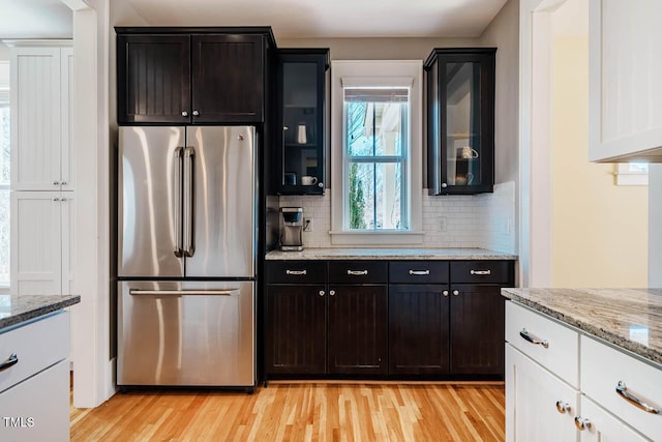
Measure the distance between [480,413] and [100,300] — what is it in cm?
243

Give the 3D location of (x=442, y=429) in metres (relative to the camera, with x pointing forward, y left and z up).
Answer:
(2.30, -0.61, -1.15)

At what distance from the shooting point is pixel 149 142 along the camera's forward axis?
8.93ft

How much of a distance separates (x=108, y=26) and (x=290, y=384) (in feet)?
8.75

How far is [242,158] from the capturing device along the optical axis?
272cm

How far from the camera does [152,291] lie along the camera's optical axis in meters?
2.74

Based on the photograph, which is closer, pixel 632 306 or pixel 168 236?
pixel 632 306

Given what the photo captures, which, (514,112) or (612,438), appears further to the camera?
(514,112)

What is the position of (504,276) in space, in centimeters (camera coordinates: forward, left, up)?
(286, -119, -38)

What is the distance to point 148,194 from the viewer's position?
272cm

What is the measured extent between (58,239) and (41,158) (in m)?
0.61

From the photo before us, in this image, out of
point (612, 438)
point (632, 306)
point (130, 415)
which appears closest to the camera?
point (612, 438)

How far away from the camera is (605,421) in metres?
1.08

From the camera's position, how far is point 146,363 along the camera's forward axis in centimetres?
276

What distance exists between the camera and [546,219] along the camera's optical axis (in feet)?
8.71

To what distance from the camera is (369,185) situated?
11.8 ft

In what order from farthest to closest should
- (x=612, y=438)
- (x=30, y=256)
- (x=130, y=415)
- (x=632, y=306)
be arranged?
(x=30, y=256) → (x=130, y=415) → (x=632, y=306) → (x=612, y=438)

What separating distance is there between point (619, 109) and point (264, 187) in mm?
2061

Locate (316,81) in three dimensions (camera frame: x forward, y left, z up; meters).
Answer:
(3.18, 0.11, 1.06)

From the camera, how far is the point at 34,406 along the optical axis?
1296 millimetres

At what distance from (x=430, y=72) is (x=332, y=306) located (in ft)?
6.69

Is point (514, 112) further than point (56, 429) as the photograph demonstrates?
Yes

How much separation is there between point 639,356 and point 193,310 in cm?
242
